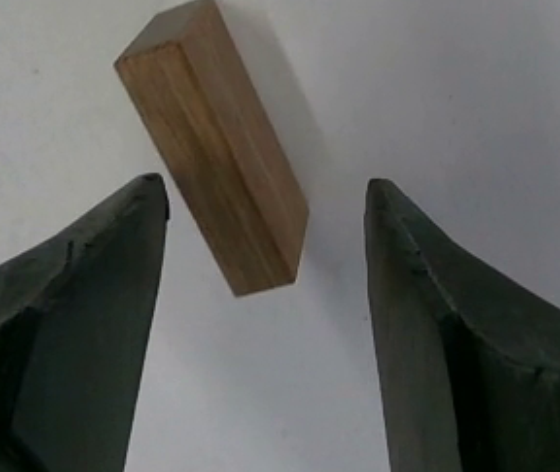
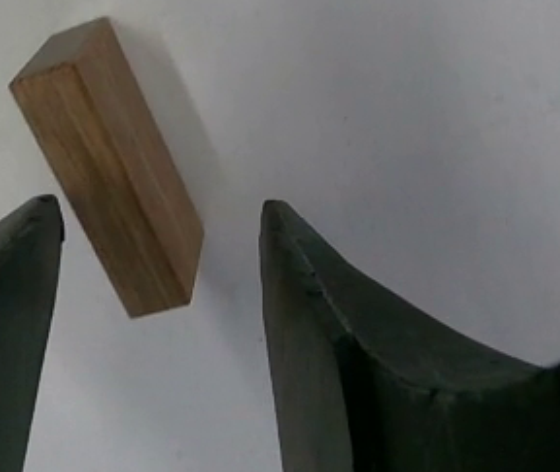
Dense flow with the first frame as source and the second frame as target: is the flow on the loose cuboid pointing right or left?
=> left
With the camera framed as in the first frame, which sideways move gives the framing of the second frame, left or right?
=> right
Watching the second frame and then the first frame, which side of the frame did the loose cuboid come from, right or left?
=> left
